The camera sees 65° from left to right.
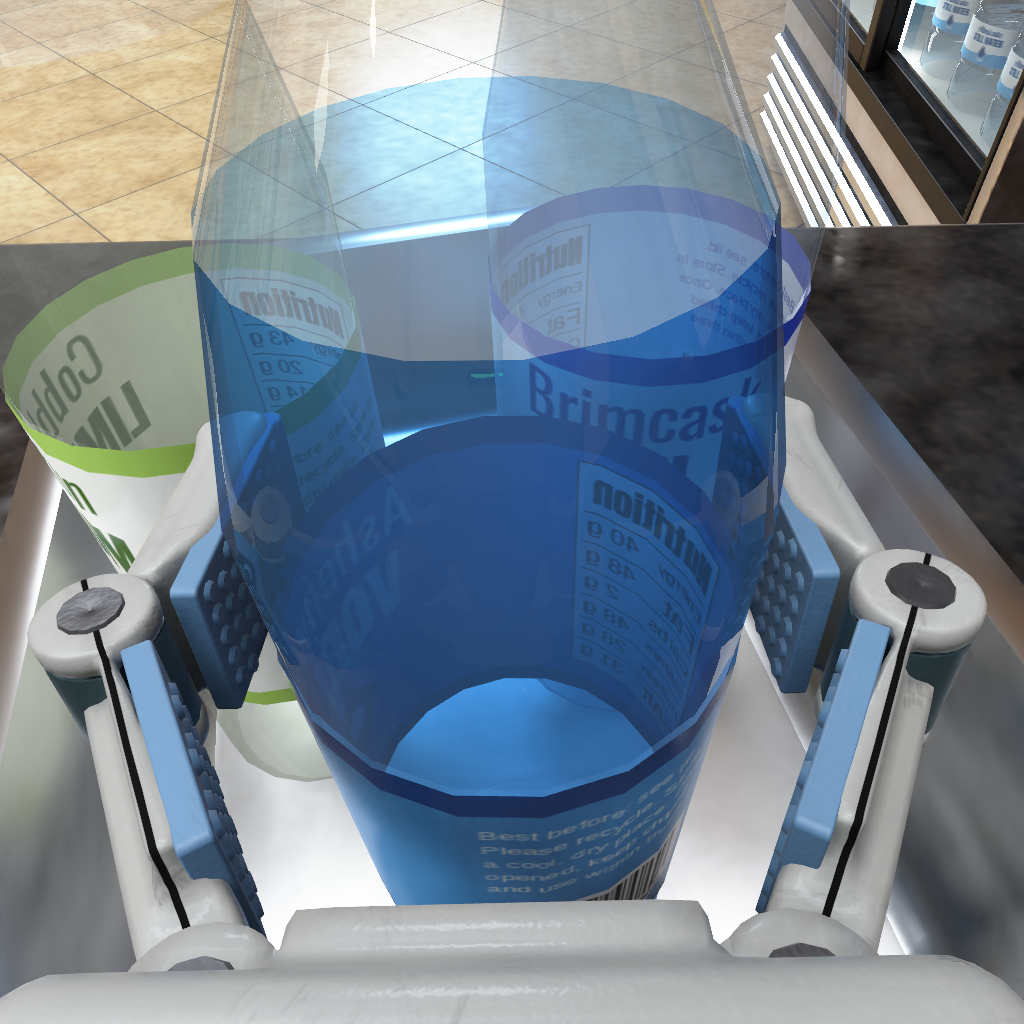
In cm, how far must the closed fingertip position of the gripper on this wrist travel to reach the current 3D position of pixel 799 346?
17.6

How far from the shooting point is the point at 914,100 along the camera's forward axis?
1.564 metres

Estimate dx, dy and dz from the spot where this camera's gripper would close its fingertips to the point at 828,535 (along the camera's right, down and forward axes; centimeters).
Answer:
(4.3, 0.7, -3.0)

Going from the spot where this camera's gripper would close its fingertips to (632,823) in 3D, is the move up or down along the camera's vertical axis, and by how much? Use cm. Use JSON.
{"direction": "down", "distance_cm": 5.3}

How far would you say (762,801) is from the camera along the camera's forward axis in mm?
268

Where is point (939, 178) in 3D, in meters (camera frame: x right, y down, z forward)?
(0.748, -0.584, 1.403)

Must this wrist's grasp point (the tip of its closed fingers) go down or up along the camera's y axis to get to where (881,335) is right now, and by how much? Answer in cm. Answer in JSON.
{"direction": "up", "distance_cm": 9.2}

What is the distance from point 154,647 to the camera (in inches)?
3.76

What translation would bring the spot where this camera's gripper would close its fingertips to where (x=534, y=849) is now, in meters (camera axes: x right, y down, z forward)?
(0.004, 0.055, -0.016)

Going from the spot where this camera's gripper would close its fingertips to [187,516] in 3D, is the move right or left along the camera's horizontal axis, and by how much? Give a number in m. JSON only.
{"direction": "left", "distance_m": 0.044}

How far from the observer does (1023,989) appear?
0.192 metres

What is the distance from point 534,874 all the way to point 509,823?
0.071ft

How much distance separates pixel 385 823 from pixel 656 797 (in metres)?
0.043

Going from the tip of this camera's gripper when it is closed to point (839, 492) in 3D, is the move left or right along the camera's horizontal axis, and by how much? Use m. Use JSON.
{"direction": "right", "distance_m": 0.047}

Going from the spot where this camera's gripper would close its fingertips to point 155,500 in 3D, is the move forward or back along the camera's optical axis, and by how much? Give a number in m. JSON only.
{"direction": "forward", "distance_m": 0.028}

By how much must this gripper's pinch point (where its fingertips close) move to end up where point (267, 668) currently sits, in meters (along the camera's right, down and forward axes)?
(-0.065, 0.046, 0.079)

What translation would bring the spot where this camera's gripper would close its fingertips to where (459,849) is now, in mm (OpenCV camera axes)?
(-7, 56, -14)

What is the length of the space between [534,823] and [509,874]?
0.022m

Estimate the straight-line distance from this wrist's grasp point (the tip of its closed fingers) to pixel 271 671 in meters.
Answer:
0.113

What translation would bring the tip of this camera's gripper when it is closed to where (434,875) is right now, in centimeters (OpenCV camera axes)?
(-1.2, 6.6, 0.1)
